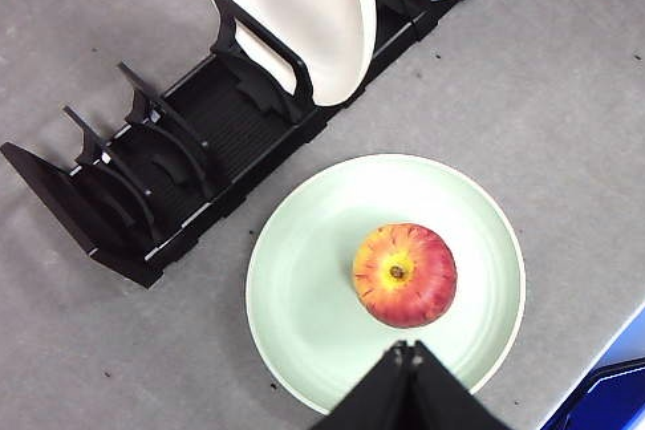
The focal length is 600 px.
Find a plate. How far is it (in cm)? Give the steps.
Position in the image: (320, 307)
Edge pixels: (245, 299), (522, 259)
Span in the image = sqrt((522 - 245)^2 + (299 - 259)^2) = 280 px
Real span: about 20.1 cm
Depth = focal length * real span / span in the image = 600 * 20.1 / 280 = 43.1 cm
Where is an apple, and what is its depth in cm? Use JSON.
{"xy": [404, 275], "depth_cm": 37.9}
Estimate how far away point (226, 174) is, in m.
0.464
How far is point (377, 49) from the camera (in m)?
0.491
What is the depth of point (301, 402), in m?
0.433
